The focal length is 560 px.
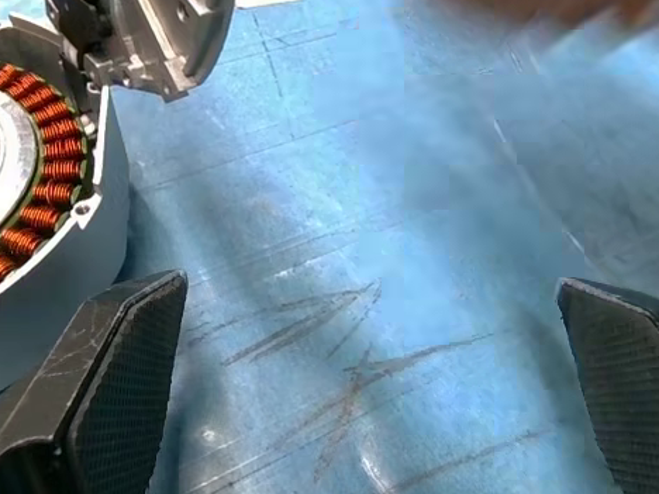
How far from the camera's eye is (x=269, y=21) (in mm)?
188

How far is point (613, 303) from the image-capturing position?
8.7cm

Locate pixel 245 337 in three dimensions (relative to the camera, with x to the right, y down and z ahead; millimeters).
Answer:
(-18, 19, 118)

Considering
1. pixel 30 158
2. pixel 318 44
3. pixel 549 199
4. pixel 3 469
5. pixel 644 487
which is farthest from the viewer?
pixel 318 44

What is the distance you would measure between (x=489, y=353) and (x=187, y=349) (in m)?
0.06

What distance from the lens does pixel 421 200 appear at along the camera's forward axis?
0.481 ft

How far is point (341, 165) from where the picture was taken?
0.15 metres

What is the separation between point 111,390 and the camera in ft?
0.22

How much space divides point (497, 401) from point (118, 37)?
0.10 m

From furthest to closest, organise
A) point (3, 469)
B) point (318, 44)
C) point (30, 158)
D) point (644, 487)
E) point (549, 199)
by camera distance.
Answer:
point (318, 44)
point (549, 199)
point (30, 158)
point (644, 487)
point (3, 469)

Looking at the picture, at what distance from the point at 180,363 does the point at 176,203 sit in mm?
44

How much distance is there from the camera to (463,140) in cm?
16.1

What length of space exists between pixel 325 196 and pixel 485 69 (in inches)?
3.01

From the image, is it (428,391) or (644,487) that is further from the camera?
(428,391)

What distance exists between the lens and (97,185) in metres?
0.10

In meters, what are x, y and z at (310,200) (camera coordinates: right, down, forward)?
(-0.005, -0.012, 0.143)

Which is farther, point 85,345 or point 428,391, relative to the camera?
point 428,391

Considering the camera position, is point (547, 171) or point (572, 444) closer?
point (572, 444)

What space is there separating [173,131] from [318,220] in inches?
1.96

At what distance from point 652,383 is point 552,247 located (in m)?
0.07

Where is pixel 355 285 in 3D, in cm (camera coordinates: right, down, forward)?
(0.6, 0.9, 12.9)

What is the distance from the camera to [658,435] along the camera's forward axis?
0.07 meters

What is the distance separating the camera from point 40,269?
87mm
